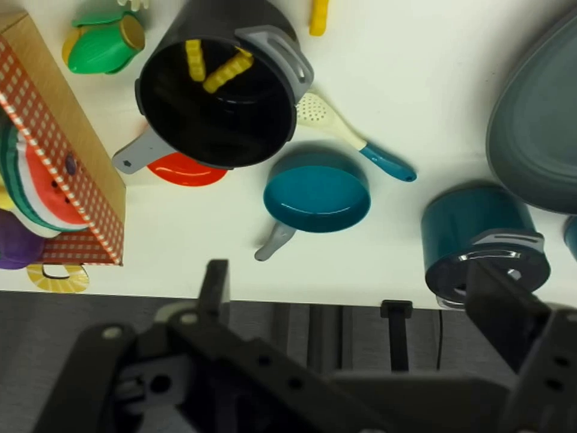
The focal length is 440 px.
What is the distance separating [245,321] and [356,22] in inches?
37.79

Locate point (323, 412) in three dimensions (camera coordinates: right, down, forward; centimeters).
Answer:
(0.6, 3.3, 7.6)

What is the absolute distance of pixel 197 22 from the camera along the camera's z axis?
283 mm

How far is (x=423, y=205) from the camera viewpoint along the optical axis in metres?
0.525

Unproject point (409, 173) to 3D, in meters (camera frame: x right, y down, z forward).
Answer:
(0.125, -0.045, 0.467)

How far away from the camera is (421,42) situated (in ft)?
1.184

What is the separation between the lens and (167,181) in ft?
1.725

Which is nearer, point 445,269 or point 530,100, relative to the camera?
point 530,100

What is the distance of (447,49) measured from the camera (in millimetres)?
364

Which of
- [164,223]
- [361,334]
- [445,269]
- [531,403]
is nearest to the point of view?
[531,403]

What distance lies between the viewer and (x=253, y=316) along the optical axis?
3.912 ft

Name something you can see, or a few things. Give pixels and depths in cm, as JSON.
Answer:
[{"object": "large grey plate", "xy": [571, 108], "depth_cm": 39.7}, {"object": "checked box", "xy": [73, 151], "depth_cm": 41.3}, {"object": "slotted spoon", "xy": [352, 138], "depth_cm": 44.0}, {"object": "lidded teal pot", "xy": [475, 225], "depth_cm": 45.5}, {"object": "black pot", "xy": [214, 128], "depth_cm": 38.1}, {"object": "blue pan", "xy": [318, 195], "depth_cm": 51.4}]

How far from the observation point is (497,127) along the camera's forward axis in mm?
396

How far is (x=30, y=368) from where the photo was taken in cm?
135.0

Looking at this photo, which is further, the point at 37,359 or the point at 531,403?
the point at 37,359

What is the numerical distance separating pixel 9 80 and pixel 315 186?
0.309 m

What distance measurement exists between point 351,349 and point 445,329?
0.753ft

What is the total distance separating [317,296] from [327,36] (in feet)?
1.532
